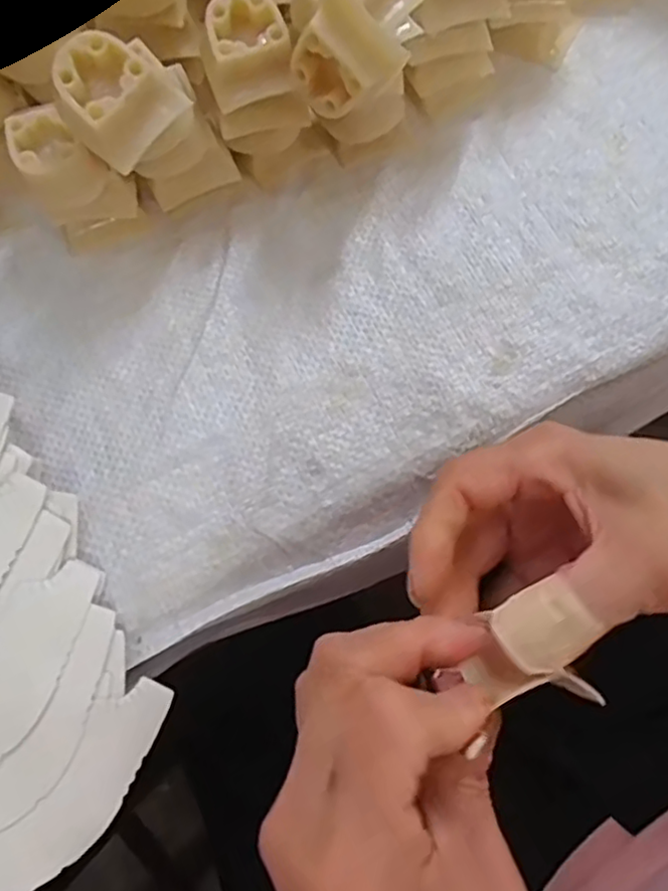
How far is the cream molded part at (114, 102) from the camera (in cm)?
24.3
